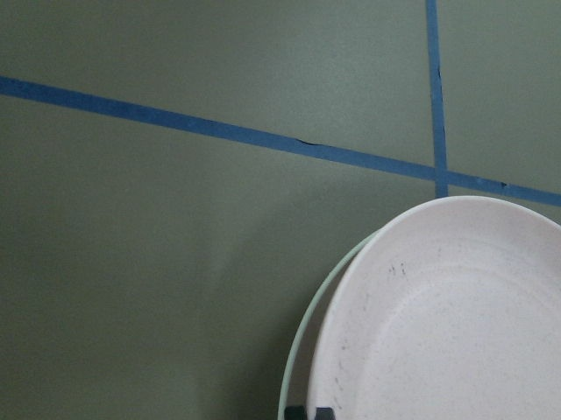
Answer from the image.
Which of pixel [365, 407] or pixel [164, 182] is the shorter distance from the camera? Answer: Pixel [365, 407].
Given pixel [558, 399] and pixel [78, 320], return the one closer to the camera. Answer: Pixel [78, 320].
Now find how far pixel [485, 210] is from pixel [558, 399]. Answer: 119 mm.
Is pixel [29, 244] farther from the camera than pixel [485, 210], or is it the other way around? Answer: Pixel [485, 210].
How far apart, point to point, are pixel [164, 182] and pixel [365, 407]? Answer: 149 mm.
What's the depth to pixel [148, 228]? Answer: 208 mm.
